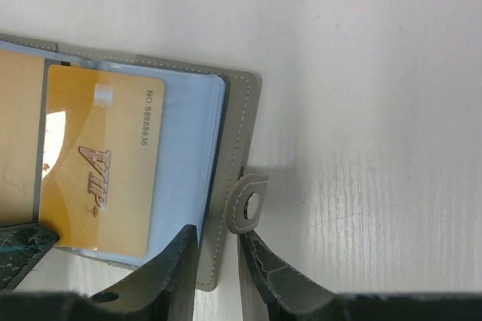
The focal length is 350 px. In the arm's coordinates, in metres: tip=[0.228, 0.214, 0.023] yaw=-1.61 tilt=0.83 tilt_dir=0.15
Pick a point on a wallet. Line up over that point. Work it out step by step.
Wallet: at (232, 85)
Going straight down, the gripper lands at: (221, 226)
Gap right in the picture ≈ 0.005 m
Gap up in the picture ≈ 0.064 m
Picture right, in the arm's axes = (cos(yaw), sin(yaw)) = (cos(-1.61), sin(-1.61)) = (-0.039, -0.999)
Picture up, in the arm's axes = (-sin(yaw), cos(yaw)) = (0.999, -0.039)
Move = gap right × picture right + gap up × picture up = 0.005 × (-0.039, -0.999) + 0.064 × (0.999, -0.039) = (0.064, -0.007) m
Target = tip + move = (0.228, 0.214) + (0.064, -0.007) = (0.292, 0.207) m
Distance to move = √(0.064² + (-0.007)²) = 0.064 m
Lined up before the move (within 0.02 m)? 0.064 ≥ 0.02, so no
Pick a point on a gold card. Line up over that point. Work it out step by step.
Gold card: at (105, 105)
Going straight down, the gripper lands at: (221, 226)
Gap right in the picture ≈ -0.052 m
Gap up in the picture ≈ 0.056 m
Picture right, in the arm's axes = (cos(yaw), sin(yaw)) = (cos(-1.61), sin(-1.61)) = (-0.039, -0.999)
Picture up, in the arm's axes = (-sin(yaw), cos(yaw)) = (0.999, -0.039)
Move = gap right × picture right + gap up × picture up = -0.052 × (-0.039, -0.999) + 0.056 × (0.999, -0.039) = (0.058, 0.050) m
Target = tip + move = (0.228, 0.214) + (0.058, 0.050) = (0.286, 0.264) m
Distance to move = √(0.058² + 0.050²) = 0.077 m
Lined up before the move (within 0.02 m)? 0.077 ≥ 0.02, so no
